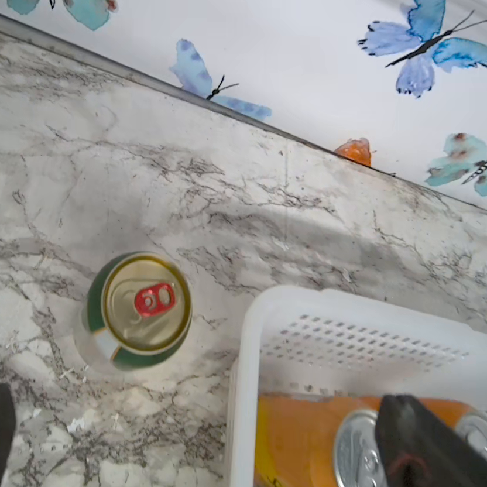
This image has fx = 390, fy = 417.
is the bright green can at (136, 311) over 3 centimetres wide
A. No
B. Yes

B. Yes

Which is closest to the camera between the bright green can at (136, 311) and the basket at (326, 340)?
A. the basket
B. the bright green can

B. the bright green can

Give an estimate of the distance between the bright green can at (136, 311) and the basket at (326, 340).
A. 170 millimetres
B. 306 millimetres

A. 170 millimetres

